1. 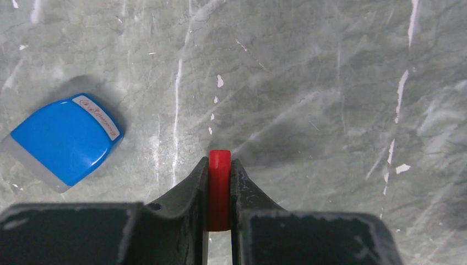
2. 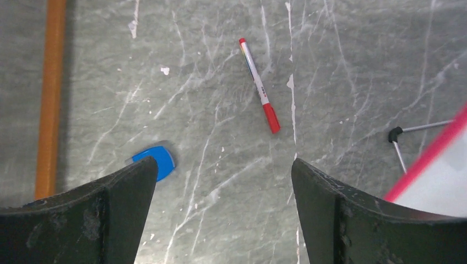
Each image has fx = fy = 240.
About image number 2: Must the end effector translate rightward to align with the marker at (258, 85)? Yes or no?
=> yes
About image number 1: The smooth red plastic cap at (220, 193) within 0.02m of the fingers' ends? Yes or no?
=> no
